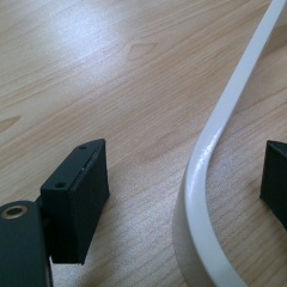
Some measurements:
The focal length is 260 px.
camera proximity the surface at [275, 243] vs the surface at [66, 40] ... The surface at [275, 243].
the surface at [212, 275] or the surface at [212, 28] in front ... The surface at [212, 275].
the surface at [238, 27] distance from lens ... 156 millimetres.
